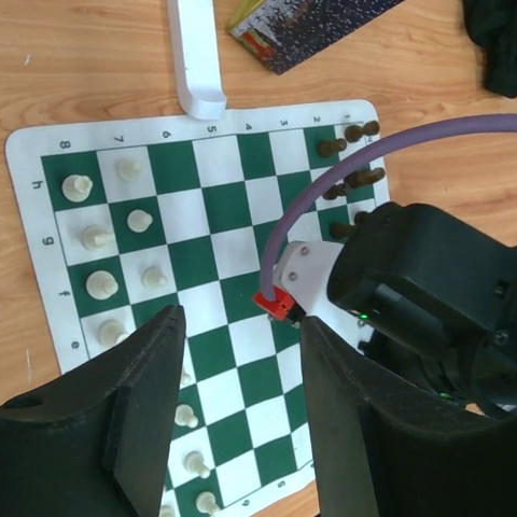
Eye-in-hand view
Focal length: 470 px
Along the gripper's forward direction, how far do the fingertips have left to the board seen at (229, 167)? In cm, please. 21.8 cm or so.
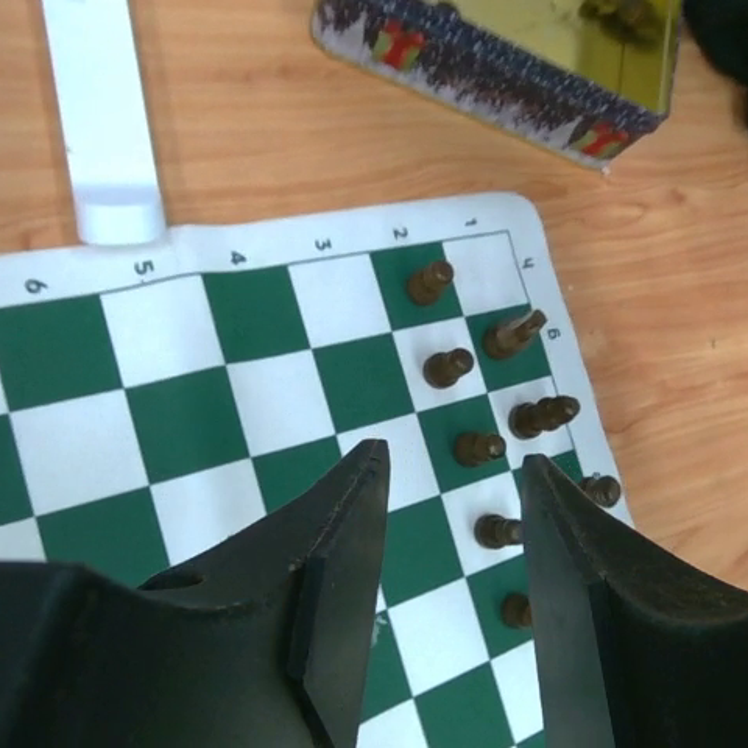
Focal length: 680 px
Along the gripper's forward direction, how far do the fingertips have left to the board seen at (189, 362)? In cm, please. 8.7 cm or so.
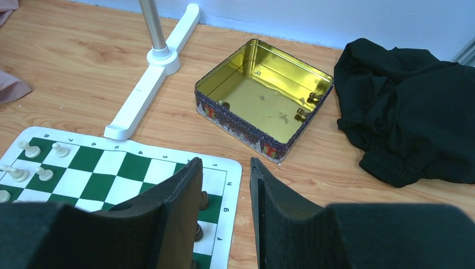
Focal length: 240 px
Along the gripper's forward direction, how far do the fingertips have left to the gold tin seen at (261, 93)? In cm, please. 25.6 cm or so.
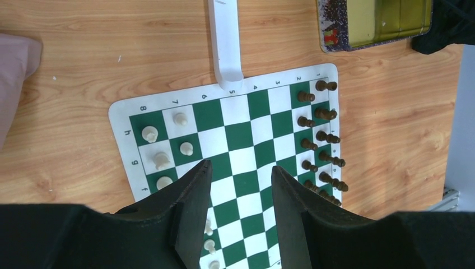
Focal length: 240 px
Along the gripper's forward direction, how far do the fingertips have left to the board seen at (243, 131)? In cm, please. 14.0 cm or so.
